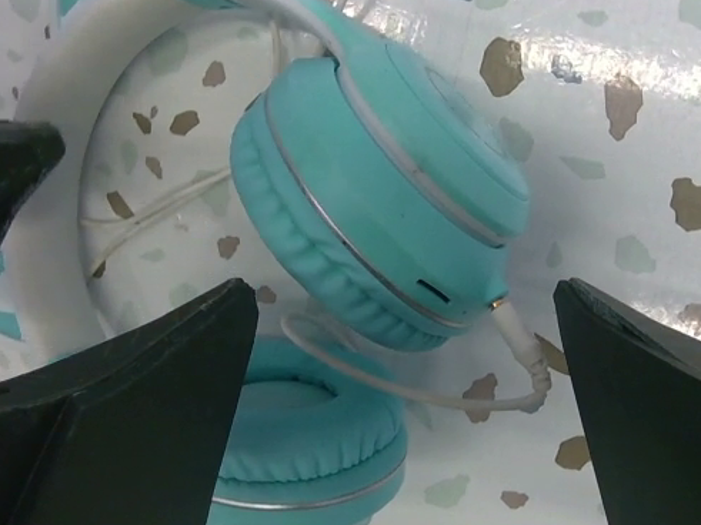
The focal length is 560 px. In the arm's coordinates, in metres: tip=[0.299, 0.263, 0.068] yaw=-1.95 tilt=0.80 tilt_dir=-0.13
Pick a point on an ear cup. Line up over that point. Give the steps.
Ear cup: at (306, 247)
Where the gripper would land: (402, 291)
Error right in the picture ~ -0.018 m
Error up in the picture ~ 0.015 m
Picture right, in the arm's axes = (cos(yaw), sin(yaw)) = (cos(-1.95), sin(-1.95)) = (-0.370, -0.929)
Picture up, in the arm's axes = (-sin(yaw), cos(yaw)) = (0.929, -0.370)
Move = error right * picture right + error up * picture up = -0.018 * (-0.370, -0.929) + 0.015 * (0.929, -0.370) = (0.021, 0.011) m
Goal = tip + move = (0.299, 0.263) + (0.021, 0.011) = (0.320, 0.274) m
Length of the move = sqrt(0.021**2 + 0.011**2) = 0.024 m
Lined up already (within 0.02 m)? 0.024 >= 0.02, so no
